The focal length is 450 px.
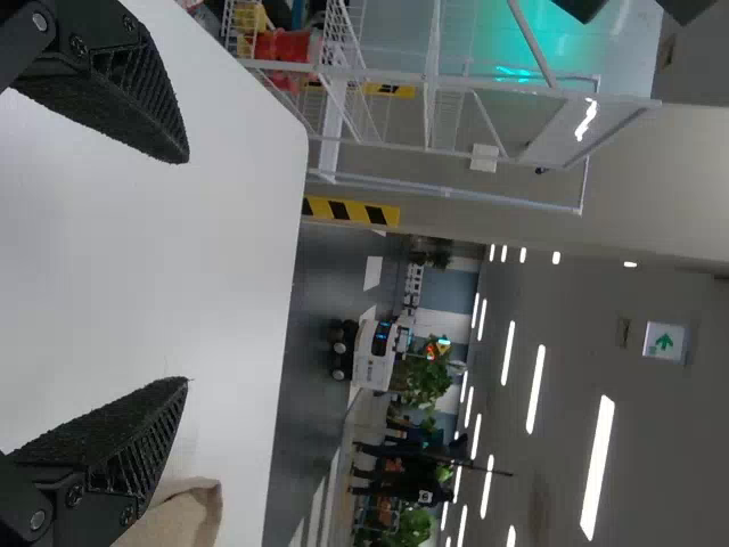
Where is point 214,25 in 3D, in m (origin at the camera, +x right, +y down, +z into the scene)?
(-0.555, -0.908, 1.651)

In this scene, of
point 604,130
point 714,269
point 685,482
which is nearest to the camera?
point 604,130

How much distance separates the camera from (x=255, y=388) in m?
0.553

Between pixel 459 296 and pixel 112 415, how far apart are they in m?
11.237

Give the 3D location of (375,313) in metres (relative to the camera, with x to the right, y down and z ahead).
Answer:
(0.221, 0.854, 8.558)

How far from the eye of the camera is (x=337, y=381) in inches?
226.29

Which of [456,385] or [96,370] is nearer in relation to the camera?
[96,370]

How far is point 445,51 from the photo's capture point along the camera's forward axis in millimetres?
1990

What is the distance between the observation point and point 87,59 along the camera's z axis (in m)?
0.104

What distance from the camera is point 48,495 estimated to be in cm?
9.4

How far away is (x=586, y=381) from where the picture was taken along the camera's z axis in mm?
4539

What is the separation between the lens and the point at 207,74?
1.152 feet

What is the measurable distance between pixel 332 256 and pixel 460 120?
2564 mm

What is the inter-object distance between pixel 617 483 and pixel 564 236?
8.544ft

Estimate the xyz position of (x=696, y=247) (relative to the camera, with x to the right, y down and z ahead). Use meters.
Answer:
(1.477, -0.095, 1.964)

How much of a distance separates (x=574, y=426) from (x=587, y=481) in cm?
63.1

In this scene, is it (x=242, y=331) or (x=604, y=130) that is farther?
(x=604, y=130)

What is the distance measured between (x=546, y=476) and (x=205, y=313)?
5843mm

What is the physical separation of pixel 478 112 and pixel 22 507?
89.17 inches

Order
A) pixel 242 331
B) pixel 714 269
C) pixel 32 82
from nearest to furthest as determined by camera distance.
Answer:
pixel 32 82 < pixel 242 331 < pixel 714 269

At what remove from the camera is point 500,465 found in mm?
7347

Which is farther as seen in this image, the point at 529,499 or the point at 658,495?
the point at 529,499

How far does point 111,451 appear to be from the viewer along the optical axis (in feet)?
0.368
